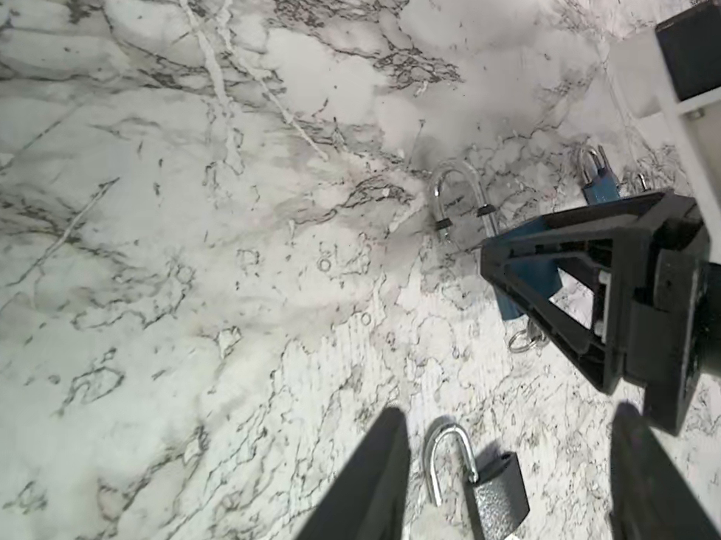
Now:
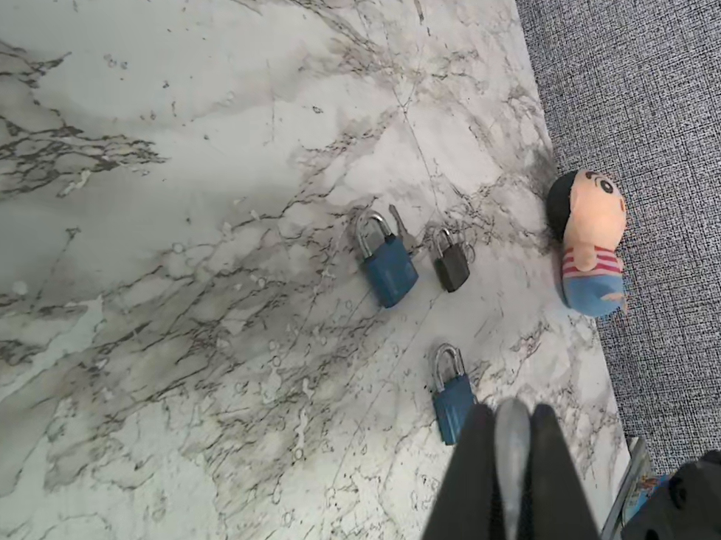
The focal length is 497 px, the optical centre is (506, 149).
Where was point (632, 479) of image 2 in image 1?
out of view
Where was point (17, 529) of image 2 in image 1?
[410, 311]
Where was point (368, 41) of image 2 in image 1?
[577, 4]
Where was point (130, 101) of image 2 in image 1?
[443, 34]
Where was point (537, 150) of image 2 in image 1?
hidden
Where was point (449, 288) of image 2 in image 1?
hidden
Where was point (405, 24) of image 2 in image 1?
out of view
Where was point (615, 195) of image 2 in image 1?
out of view
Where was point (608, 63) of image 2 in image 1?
out of view
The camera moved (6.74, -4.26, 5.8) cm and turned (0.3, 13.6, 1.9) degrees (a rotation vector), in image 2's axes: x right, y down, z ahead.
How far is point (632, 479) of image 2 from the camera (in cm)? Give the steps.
In image 1: out of view, so can't triangulate
Estimated depth ~ 64.0 cm
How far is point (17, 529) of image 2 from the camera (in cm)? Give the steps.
In image 1: (410, 311)
Lens distortion: small, but non-square pixels can throw off triangulation
Estimated depth ~ 17.0 cm
